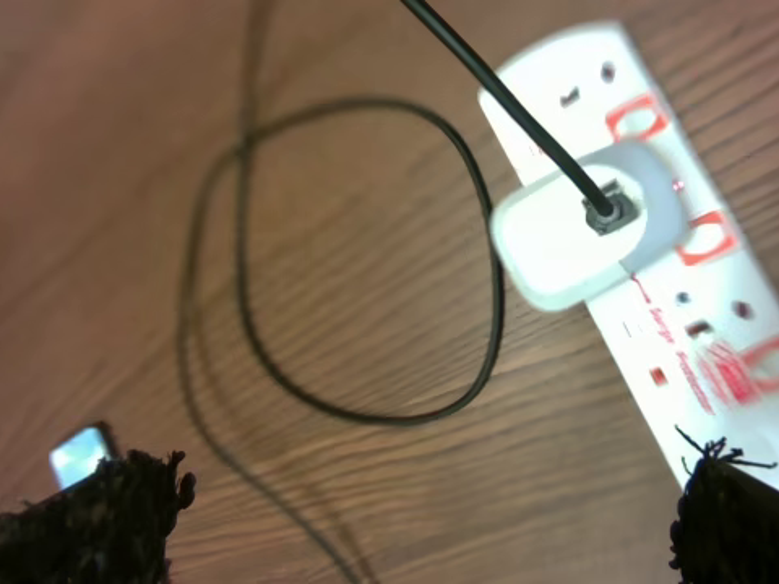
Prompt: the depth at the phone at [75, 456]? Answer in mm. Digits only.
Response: 418

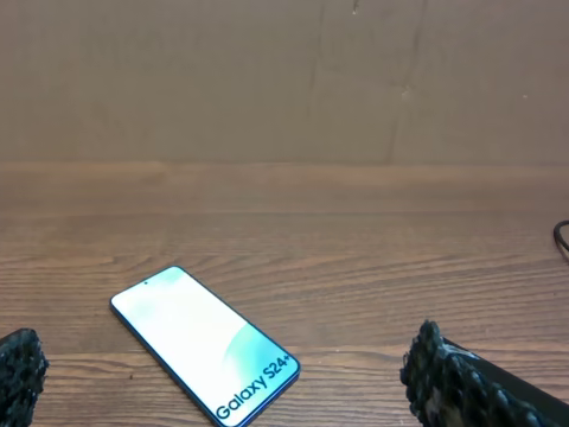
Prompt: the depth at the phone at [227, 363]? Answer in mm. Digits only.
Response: 277

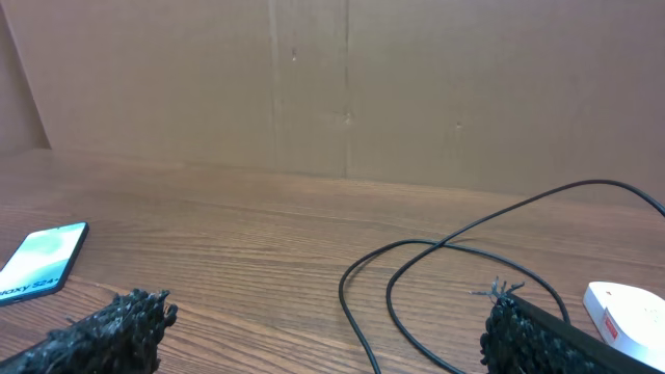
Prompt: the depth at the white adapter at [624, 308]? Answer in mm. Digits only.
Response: 304

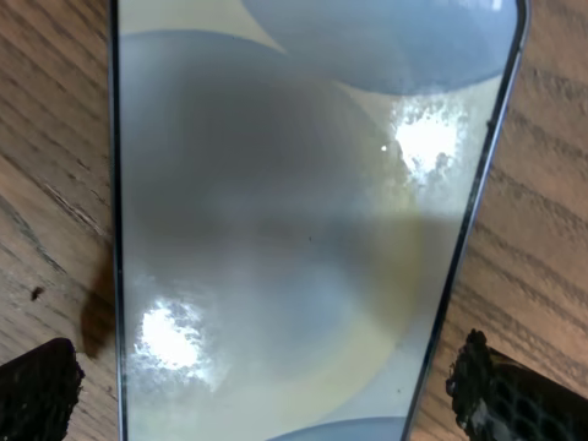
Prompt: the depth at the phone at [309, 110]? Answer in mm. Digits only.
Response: 83

